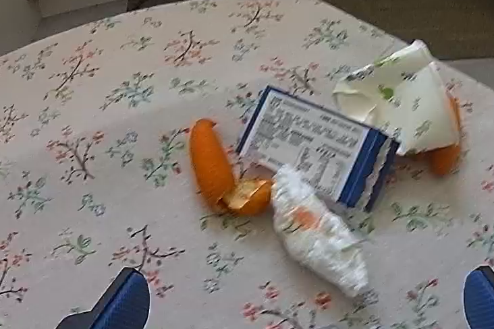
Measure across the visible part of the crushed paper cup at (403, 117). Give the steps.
True size ≈ 7.7 cm
Edge pixels: (375, 61), (420, 151)
Size in the image = √((420 − 375)² + (151 − 61)²) = 101 px
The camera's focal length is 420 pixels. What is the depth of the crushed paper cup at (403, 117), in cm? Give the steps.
Depth = focal length × true size / size in the image = 420 × 7.7 / 101 = 32.0 cm
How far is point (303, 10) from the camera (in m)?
0.444
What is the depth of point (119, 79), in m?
0.355
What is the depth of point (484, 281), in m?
0.098
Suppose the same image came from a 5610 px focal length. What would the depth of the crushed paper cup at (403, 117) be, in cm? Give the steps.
Depth = focal length × true size / size in the image = 5610 × 7.7 / 101 = 427.7 cm
